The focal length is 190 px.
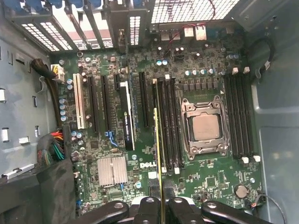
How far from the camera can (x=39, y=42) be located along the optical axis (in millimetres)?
256

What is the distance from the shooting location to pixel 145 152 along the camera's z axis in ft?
1.015

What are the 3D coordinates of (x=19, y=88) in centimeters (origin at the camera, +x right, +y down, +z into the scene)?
(-14.6, -2.6, 21.2)

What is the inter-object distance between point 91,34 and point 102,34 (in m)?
0.015

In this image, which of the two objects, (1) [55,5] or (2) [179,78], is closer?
(1) [55,5]

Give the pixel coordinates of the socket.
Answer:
(205, 127)

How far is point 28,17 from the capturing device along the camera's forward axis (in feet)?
0.654

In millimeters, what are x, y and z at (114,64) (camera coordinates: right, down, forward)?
(-57, -78, 312)

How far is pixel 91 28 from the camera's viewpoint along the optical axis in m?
0.239

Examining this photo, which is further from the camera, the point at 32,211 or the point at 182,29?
the point at 182,29

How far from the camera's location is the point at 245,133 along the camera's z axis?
12.71 inches

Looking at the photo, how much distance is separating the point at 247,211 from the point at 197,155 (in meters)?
0.138

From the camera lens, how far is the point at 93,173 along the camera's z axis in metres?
0.301

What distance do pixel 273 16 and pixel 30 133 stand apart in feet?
1.097

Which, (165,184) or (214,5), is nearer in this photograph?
(165,184)

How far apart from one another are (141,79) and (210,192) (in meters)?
0.220

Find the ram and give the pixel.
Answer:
[157, 141]

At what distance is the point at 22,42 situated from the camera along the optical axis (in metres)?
0.225

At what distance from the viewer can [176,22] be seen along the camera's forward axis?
0.942 feet
